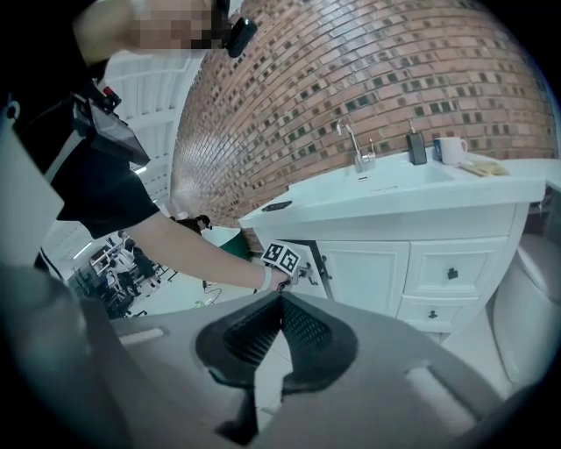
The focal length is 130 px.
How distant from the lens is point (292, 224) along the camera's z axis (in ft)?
1.59

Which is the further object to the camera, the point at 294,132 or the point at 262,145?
the point at 262,145

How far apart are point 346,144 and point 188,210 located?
409.5 cm

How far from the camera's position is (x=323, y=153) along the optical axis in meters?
0.70

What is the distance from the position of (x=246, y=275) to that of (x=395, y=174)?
673 mm

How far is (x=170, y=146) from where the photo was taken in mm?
2091

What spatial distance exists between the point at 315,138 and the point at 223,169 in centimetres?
109.2

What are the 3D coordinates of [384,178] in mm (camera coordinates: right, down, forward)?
(443, -211, 473)

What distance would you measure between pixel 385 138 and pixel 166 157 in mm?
4354

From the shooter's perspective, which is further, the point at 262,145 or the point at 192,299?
the point at 192,299

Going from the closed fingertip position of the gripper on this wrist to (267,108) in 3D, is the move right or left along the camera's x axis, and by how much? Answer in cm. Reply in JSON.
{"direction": "left", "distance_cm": 8.7}

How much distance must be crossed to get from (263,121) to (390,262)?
1072mm

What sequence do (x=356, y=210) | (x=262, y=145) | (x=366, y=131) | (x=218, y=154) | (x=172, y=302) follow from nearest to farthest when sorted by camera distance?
(x=356, y=210)
(x=366, y=131)
(x=262, y=145)
(x=218, y=154)
(x=172, y=302)

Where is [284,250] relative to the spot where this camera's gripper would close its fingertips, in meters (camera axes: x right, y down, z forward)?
(0.014, 0.011, 0.257)

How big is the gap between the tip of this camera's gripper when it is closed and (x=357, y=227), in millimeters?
318

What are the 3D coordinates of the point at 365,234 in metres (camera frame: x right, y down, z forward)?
(0.231, 0.020, 0.331)

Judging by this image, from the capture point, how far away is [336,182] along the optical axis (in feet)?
2.17

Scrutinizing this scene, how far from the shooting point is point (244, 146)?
3.330ft

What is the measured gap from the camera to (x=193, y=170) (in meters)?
1.87

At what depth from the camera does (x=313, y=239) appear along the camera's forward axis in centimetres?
46.5

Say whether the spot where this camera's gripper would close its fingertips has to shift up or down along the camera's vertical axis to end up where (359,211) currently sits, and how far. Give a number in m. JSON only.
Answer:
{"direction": "up", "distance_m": 0.088}

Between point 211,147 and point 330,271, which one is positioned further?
point 211,147

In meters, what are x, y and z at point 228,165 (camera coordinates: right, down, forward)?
(-0.561, -0.650, 1.270)

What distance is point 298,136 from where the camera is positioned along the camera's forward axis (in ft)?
2.38

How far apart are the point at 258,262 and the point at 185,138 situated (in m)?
2.19

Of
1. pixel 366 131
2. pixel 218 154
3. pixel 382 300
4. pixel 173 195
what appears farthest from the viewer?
pixel 173 195

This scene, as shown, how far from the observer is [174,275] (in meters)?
2.69
